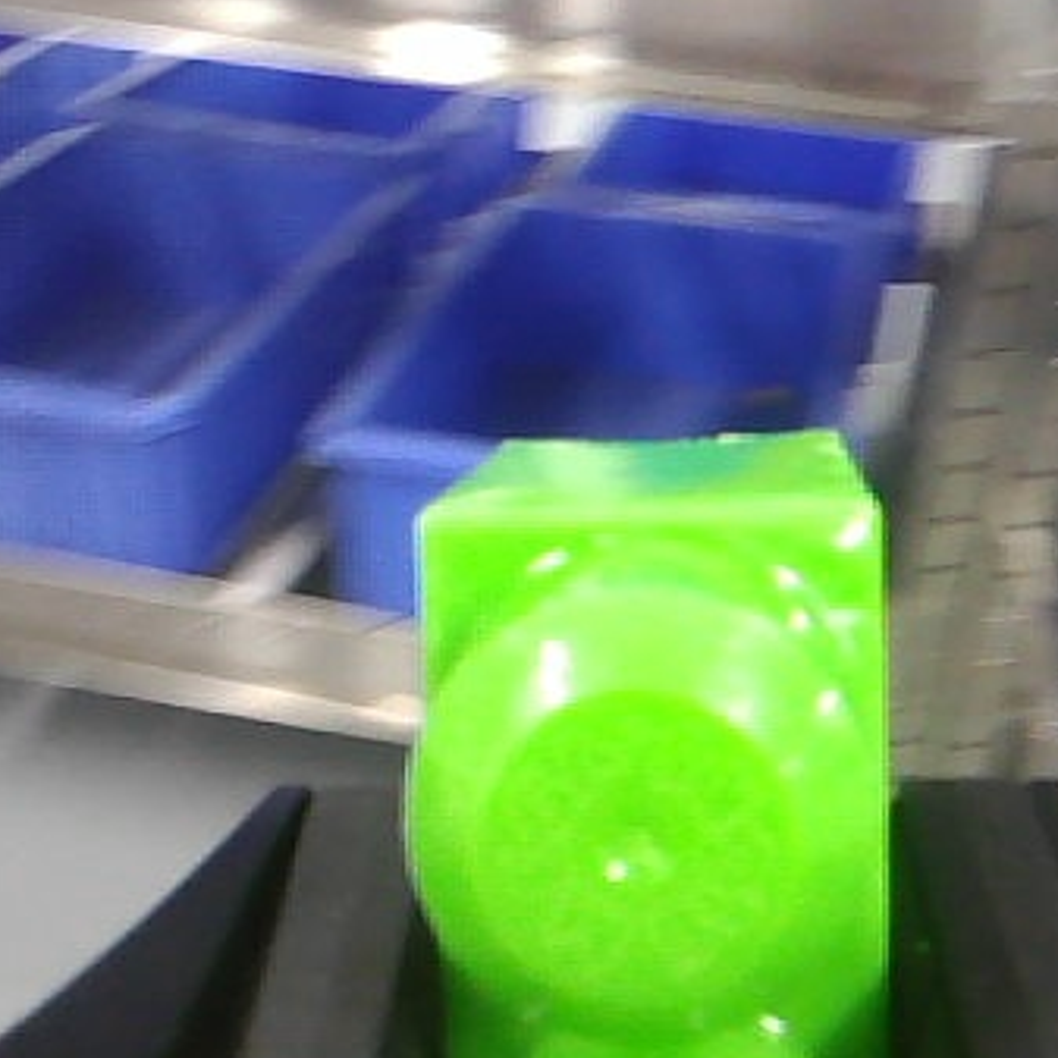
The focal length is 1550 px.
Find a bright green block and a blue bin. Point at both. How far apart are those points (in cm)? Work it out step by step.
Bright green block: at (648, 811), depth ≈ 9.9 cm
Blue bin: at (604, 324), depth ≈ 154.6 cm
Gap in the image plane ≈ 15.0 cm
Depth gap = 154.6 − 9.9 = 144.7 cm
Distance = √(gap in the image plane² + depth gap²) = √(15.0² + 144.7²) = 145.5 cm
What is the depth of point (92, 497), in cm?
121.2
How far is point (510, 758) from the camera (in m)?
0.099
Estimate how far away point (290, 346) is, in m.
1.331
